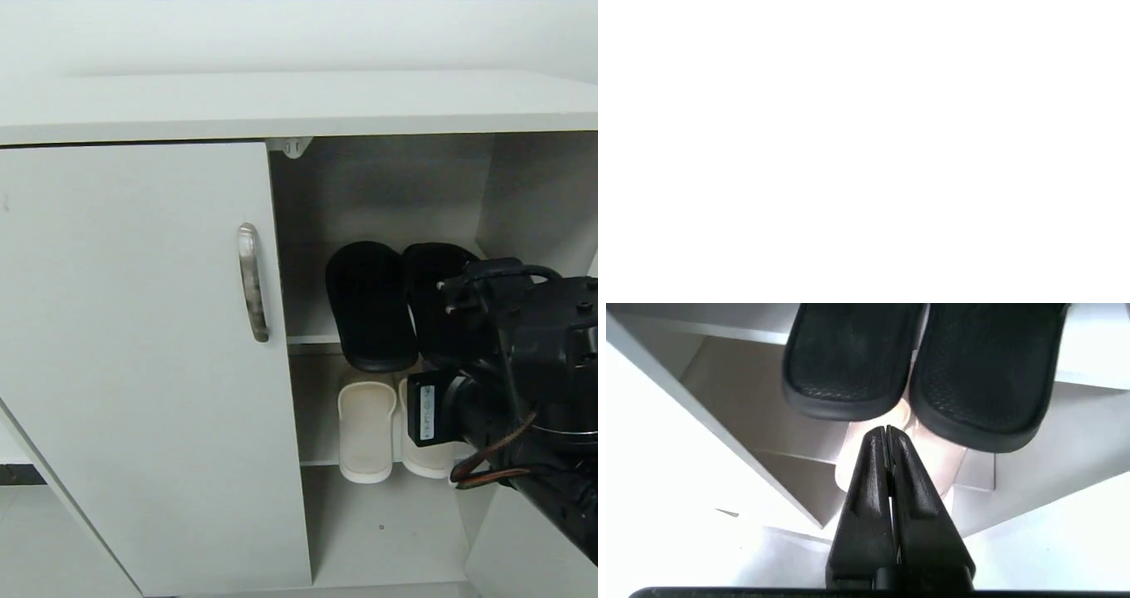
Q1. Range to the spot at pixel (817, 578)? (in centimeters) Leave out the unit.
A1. 70.5

